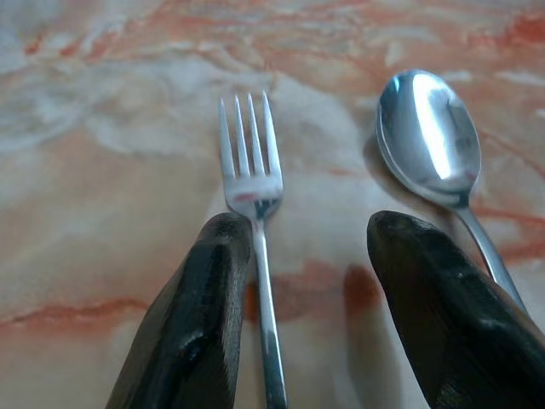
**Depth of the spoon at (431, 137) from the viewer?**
Roughly 11.9 centimeters.

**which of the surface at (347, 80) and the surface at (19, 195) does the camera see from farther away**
The surface at (347, 80).

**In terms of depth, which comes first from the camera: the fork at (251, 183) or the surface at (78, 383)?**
The surface at (78, 383).

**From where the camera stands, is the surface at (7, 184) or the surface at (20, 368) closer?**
The surface at (20, 368).

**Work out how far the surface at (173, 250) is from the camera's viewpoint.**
Roughly 11.2 centimeters.

